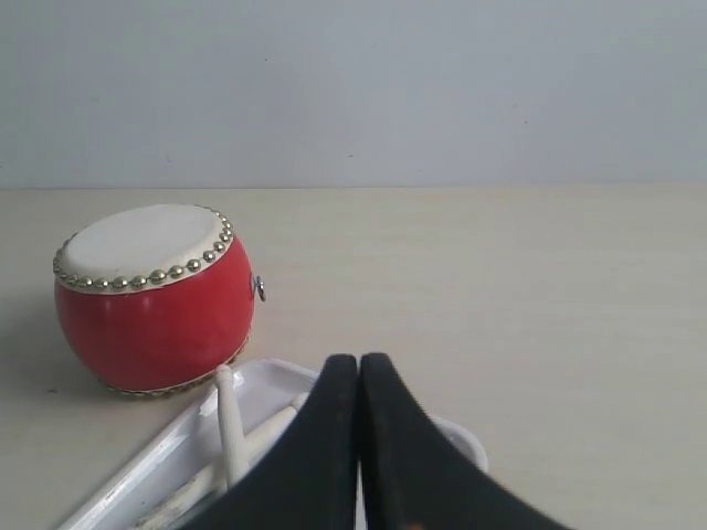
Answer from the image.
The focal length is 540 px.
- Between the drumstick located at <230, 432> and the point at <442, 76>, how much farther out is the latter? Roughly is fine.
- My estimate is 12 inches.
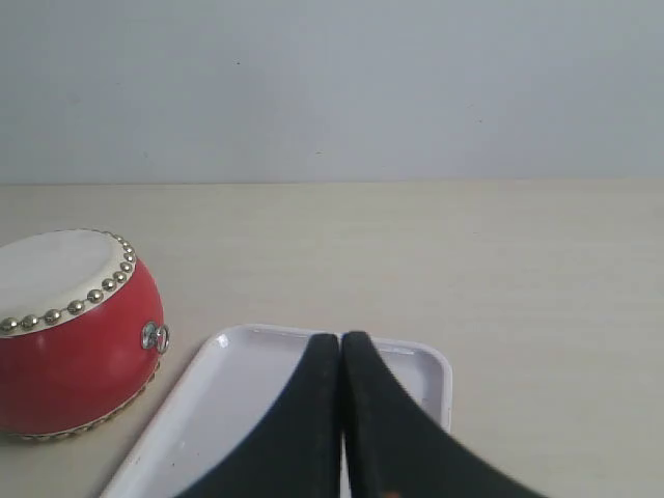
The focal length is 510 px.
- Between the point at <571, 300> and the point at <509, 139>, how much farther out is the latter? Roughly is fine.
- My estimate is 8 inches.
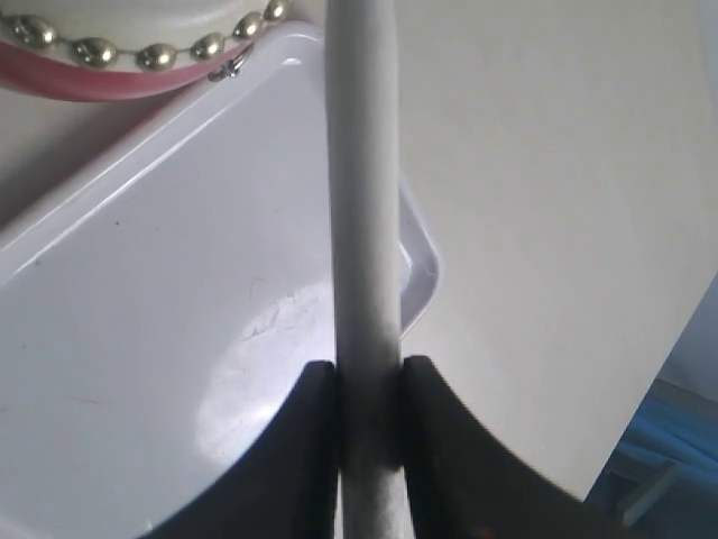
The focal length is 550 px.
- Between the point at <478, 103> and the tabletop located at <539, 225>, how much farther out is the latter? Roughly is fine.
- My estimate is 3 inches.
